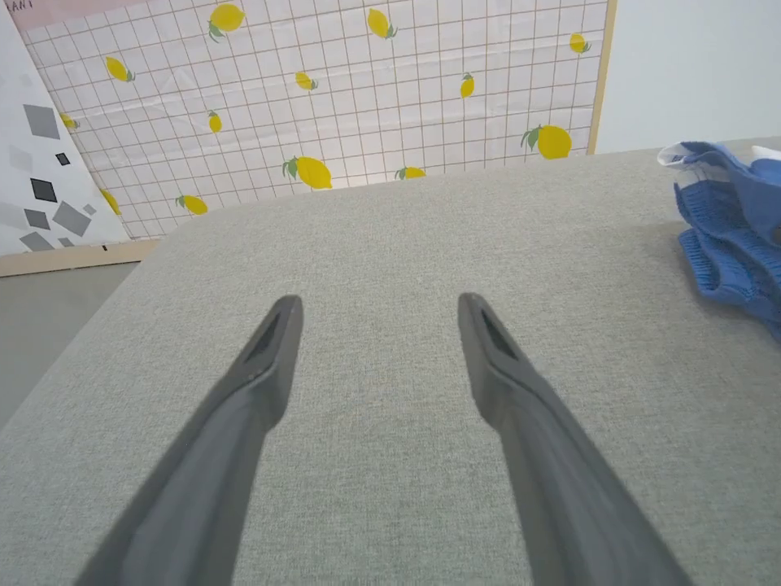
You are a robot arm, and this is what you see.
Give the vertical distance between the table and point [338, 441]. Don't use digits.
Zero inches.
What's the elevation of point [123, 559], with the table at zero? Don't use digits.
Six inches.
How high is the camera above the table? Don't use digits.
Eight inches.
